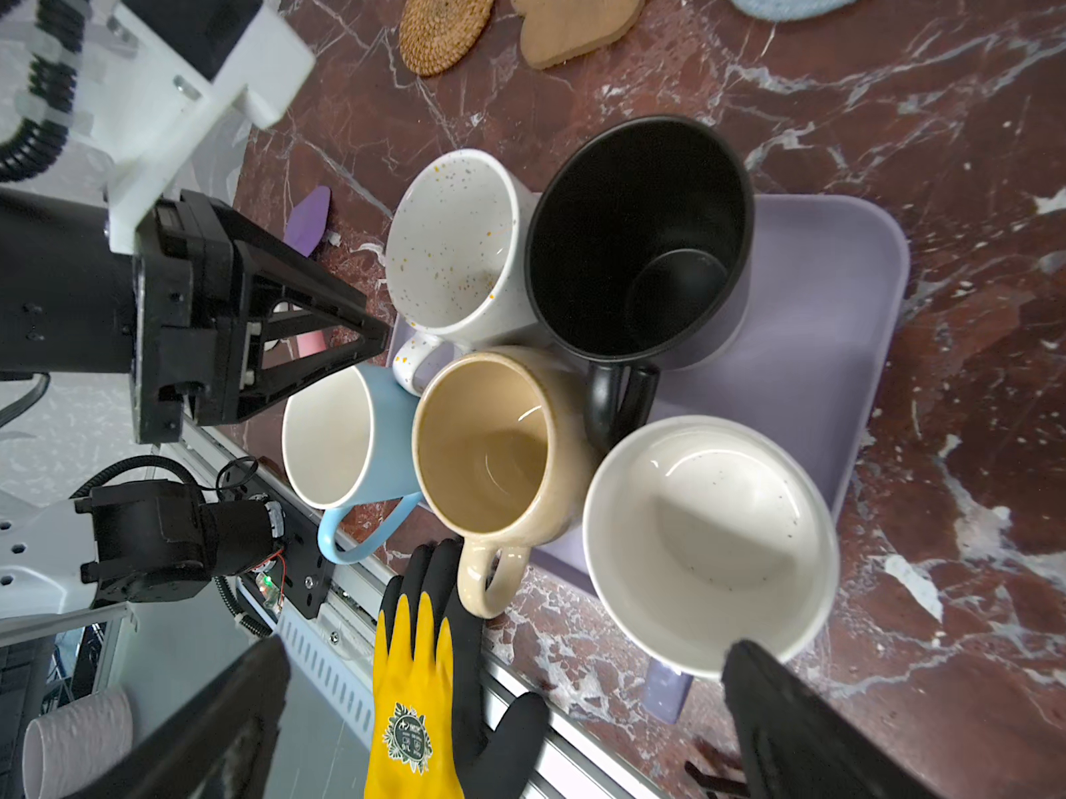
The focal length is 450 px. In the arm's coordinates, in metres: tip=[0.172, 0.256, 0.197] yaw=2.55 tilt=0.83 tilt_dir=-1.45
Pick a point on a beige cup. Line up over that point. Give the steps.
Beige cup: at (504, 456)
Going straight down, the gripper lands at: (687, 538)
Gap right in the image ~ -0.101 m
Gap up in the image ~ 0.042 m
Image right, in the arm's axes = (cos(yaw), sin(yaw)) = (cos(2.55), sin(2.55)) = (-0.830, 0.558)
Image up, in the arm's axes = (-sin(yaw), cos(yaw)) = (-0.558, -0.830)
Move = gap right * image right + gap up * image up = -0.101 * (-0.830, 0.558) + 0.042 * (-0.558, -0.830) = (0.060, -0.091) m
Goal = tip + move = (0.172, 0.256) + (0.060, -0.091) = (0.232, 0.165) m
Distance to move = sqrt(0.060**2 + (-0.091)**2) = 0.109 m
Lined up to begin with (within 0.02 m)? 0.109 >= 0.02, so no
